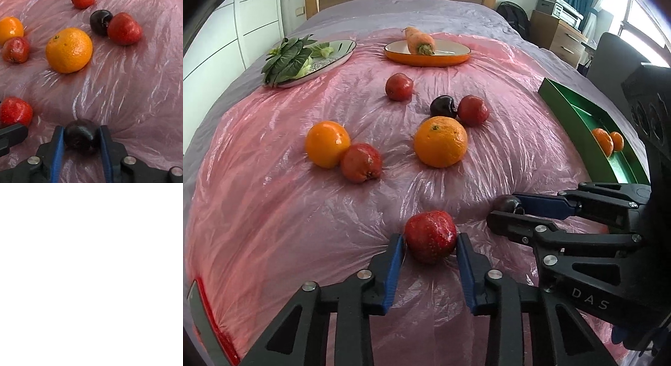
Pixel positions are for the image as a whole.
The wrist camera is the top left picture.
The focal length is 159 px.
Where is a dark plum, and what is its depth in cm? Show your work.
Pixel: (82, 136)
Edge pixels: (81, 119), (81, 153)
Size in the image = 153 - 119 = 34 px
True size ≈ 2.4 cm
Distance = focal length · true size / size in the image = 159 · 2.4 / 34 = 11.2 cm
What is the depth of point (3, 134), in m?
0.105
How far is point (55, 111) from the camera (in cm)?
12.6
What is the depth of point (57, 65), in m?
0.138
